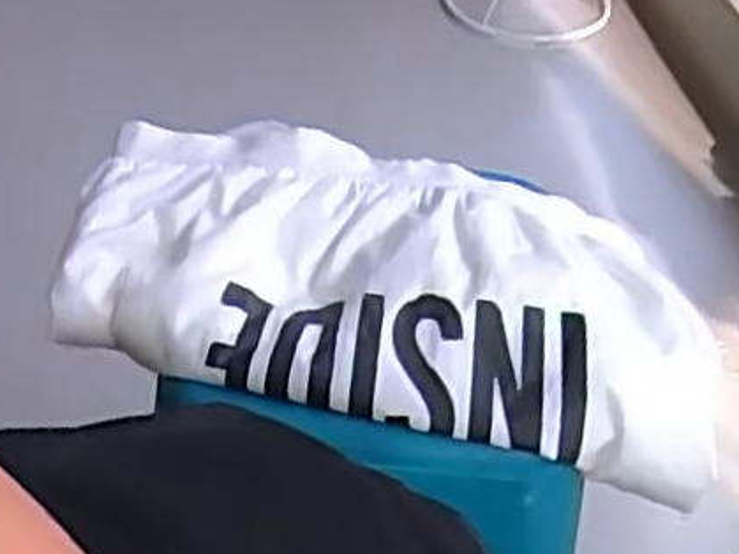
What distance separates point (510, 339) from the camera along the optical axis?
0.73 meters

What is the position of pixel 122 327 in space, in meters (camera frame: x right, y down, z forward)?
(-0.160, 0.033, 0.756)

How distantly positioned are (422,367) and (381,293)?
59 millimetres

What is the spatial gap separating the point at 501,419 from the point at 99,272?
28.1 centimetres

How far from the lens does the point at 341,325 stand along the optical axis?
0.74 meters

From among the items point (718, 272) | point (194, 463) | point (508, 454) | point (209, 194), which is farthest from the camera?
point (718, 272)

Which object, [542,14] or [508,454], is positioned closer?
[508,454]

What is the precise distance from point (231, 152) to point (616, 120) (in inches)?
37.11

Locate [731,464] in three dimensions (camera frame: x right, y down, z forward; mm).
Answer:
(369, 192, 1254)

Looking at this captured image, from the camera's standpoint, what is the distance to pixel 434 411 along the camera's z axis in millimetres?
728

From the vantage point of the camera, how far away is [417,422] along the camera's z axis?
0.73 metres

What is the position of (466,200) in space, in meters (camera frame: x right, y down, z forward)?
(0.066, -0.052, 0.811)

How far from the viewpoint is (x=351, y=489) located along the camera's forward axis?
22.21 inches

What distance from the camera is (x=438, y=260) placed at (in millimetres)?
768

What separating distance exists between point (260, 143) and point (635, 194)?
1.00 m

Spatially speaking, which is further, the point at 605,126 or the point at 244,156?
the point at 605,126

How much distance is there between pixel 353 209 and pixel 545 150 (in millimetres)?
1050

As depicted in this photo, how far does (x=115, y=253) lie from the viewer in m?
0.79

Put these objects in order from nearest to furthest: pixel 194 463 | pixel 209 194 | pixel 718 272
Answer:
pixel 194 463 < pixel 209 194 < pixel 718 272

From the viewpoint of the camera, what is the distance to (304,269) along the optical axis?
0.81m

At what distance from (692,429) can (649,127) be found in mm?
1024

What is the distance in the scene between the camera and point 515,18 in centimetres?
184.7

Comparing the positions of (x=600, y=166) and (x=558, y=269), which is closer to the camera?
(x=558, y=269)
